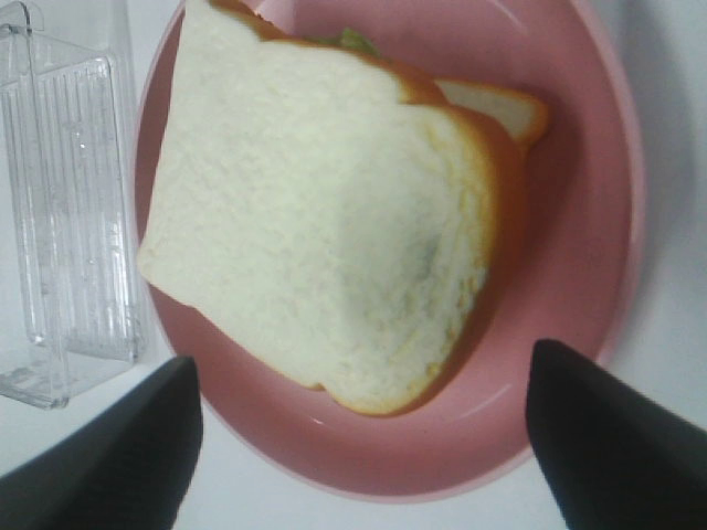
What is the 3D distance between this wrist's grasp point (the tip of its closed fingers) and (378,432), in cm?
10.2

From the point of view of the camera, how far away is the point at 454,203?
14.0 cm

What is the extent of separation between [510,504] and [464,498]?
1.8cm

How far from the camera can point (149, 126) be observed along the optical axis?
0.24m

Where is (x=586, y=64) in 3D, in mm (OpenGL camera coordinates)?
(62, 49, -150)

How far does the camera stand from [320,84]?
0.15 m

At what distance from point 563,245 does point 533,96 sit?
4.7cm

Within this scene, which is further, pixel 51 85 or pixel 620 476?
pixel 51 85

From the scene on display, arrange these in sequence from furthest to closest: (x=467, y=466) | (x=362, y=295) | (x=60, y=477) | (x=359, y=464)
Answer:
(x=359, y=464)
(x=467, y=466)
(x=362, y=295)
(x=60, y=477)

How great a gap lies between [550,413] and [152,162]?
0.20 metres

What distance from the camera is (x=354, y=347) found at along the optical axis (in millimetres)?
160

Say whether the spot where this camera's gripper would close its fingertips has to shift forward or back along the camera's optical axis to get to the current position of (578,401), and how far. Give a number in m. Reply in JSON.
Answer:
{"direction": "back", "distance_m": 0.024}

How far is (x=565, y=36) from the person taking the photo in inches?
6.06

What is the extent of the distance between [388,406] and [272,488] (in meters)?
0.13

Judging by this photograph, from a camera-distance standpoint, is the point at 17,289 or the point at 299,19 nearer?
the point at 299,19

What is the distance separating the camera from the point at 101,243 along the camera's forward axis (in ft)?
1.03

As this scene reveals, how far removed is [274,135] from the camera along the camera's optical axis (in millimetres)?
167

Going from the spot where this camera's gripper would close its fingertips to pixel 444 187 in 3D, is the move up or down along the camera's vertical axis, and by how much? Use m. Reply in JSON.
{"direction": "up", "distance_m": 0.046}

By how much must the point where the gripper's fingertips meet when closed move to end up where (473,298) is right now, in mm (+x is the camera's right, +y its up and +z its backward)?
(30, 18, -20)

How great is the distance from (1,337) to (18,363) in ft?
0.07

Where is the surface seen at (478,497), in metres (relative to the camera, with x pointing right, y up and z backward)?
(0.046, -0.094, -0.206)

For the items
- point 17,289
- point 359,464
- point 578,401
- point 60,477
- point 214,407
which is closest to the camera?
point 60,477

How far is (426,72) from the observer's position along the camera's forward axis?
0.19 m

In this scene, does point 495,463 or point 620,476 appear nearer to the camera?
point 620,476

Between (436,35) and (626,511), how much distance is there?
0.15 m

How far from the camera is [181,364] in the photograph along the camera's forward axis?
111 mm

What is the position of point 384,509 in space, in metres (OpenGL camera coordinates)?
(0.012, -0.109, -0.228)
